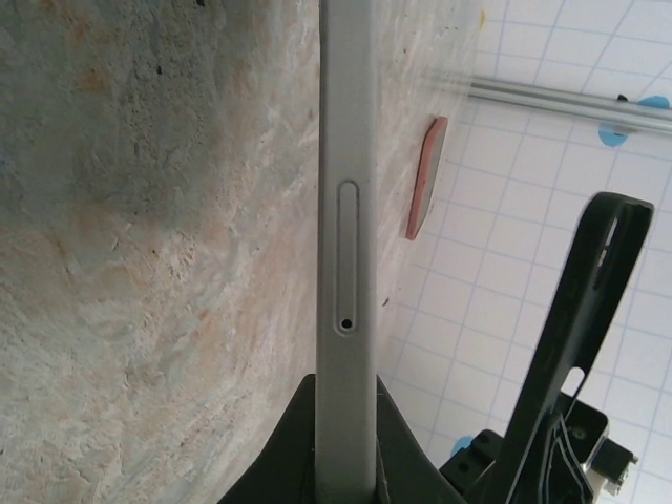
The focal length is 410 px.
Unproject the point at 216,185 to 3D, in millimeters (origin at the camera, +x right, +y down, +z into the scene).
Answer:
(-37, -21, 128)

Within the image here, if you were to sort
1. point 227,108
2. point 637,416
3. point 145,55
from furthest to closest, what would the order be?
point 637,416, point 227,108, point 145,55

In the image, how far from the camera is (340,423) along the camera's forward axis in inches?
2.40

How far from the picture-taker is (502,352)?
730mm

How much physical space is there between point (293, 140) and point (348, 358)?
123 millimetres

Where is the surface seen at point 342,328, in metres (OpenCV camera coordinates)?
(0.001, 0.011, 0.063)

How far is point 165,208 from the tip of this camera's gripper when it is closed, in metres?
0.067

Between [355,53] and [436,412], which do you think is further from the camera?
[436,412]

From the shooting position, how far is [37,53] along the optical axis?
0.230 ft

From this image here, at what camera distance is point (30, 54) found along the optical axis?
0.069 metres

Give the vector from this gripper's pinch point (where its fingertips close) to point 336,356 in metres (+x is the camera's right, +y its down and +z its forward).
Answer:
(-0.001, -0.017, -0.033)

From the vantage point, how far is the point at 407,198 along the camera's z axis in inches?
18.18

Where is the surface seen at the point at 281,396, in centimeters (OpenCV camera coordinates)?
(-3.2, 8.7, 25.2)

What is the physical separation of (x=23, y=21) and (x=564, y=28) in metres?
0.727

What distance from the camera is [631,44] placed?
0.594 metres

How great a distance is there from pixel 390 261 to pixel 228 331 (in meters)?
0.335

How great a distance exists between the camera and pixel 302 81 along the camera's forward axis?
0.160 metres

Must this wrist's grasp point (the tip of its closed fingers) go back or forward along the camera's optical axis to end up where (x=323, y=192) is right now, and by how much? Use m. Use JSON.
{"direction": "back", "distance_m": 0.031}

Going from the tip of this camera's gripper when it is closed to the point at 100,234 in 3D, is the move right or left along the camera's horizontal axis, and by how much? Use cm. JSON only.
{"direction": "left", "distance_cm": 5.5}

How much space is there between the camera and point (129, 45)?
86 mm

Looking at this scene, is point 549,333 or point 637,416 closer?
point 549,333

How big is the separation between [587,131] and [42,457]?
88.7cm

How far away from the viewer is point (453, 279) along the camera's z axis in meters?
0.769

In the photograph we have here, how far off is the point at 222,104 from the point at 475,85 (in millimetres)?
783

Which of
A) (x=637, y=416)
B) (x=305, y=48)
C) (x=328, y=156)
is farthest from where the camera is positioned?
(x=637, y=416)

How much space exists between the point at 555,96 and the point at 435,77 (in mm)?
469

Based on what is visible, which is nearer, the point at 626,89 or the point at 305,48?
the point at 305,48
